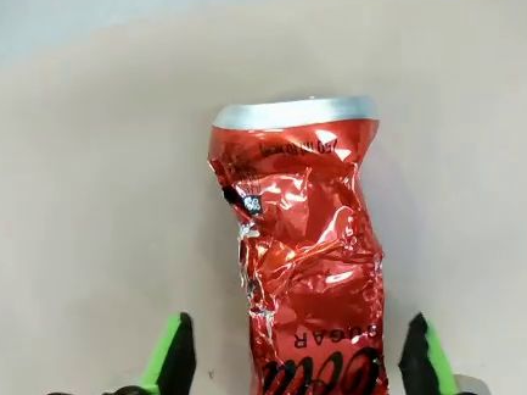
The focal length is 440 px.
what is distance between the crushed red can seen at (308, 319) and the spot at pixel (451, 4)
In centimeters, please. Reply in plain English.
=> The distance from the crushed red can seen at (308, 319) to the spot at pixel (451, 4) is 13.1 centimeters.
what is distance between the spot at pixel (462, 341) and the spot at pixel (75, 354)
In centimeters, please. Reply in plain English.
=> The distance from the spot at pixel (462, 341) to the spot at pixel (75, 354) is 16.7 centimeters.
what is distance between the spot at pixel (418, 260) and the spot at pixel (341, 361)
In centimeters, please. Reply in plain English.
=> The distance from the spot at pixel (418, 260) to the spot at pixel (341, 361) is 6.1 centimeters.
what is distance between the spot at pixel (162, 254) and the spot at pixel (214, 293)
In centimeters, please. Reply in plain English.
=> The distance from the spot at pixel (162, 254) to the spot at pixel (214, 293) is 2.5 centimeters.
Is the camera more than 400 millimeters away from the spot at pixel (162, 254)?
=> nope
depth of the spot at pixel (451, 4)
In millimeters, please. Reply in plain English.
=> The spot at pixel (451, 4) lies at roughly 153 millimeters from the camera.
